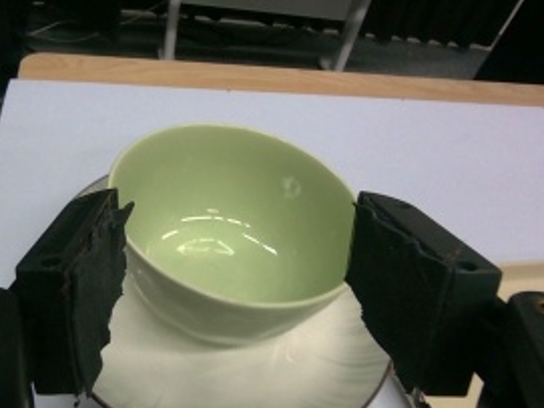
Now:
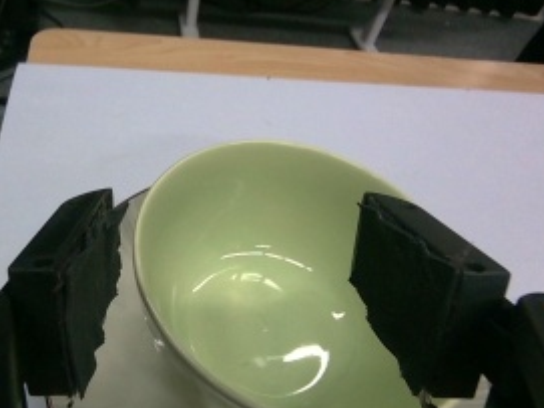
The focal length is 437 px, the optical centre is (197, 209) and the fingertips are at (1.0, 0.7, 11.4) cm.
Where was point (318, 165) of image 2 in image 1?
[264, 147]
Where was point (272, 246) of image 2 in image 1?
[220, 210]
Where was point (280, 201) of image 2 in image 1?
[227, 173]
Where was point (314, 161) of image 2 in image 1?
[260, 143]
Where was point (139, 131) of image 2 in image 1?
[116, 133]
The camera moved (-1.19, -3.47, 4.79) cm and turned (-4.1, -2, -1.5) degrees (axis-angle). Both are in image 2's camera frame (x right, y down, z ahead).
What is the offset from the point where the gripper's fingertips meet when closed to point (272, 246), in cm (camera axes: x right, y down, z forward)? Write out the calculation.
In image 1: (220, 210)
Lens distortion: small
Corrected for the turn = (220, 210) rotated by (4.1, 2, 1.5) degrees = (236, 179)
Disparity in y = 179 - 246 = -67 px
Pixels from centre = 179 - 209 = -30 px
Depth = (focal length * move down - pixels from centre * move ahead) / disparity = (437 * (-3.47) - (-30) * 4.79) / (-67) = (-1516.39 - (-143.7)) / (-67) = -1372.69 / (-67) = 20.5 cm
Right of the camera = (x - centre x) * depth / focal length = (272 - 197) * 20.5 / 437 = 3.5 cm
Down from the camera = (y - centre y) * depth / focal length = (246 - 209) * 20.5 / 437 = 1.7 cm
From the fingertips = (right, down, depth) - fingertips = (3.5, 1.7, 20.5) - (1.0, 0.7, 11.4) = (2.5, 1.0, 9.1) cm
Would closing now pinch that exact spot? no
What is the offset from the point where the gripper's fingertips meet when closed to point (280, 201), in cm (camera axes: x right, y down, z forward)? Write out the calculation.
In image 1: (227, 173)
Lens distortion: small
Corrected for the turn = (227, 173) rotated by (4.1, 2, 1.5) degrees = (244, 142)
Disparity in y = 142 - 201 = -59 px
Pixels from centre = 142 - 209 = -67 px
Depth = (focal length * move down - pixels from centre * move ahead) / disparity = (437 * (-3.47) - (-67) * 4.79) / (-59) = (-1516.39 - (-320.93)) / (-59) = -1195.46 / (-59) = 20.3 cm
Right of the camera = (x - centre x) * depth / focal length = (280 - 197) * 20.3 / 437 = 3.9 cm
Down from the camera = (y - centre y) * depth / focal length = (201 - 209) * 20.3 / 437 = -0.4 cm
From the fingertips = (right, down, depth) - fingertips = (3.9, -0.4, 20.3) - (1.0, 0.7, 11.4) = (2.9, -1.1, 8.9) cm
Would closing now pinch that exact spot? no
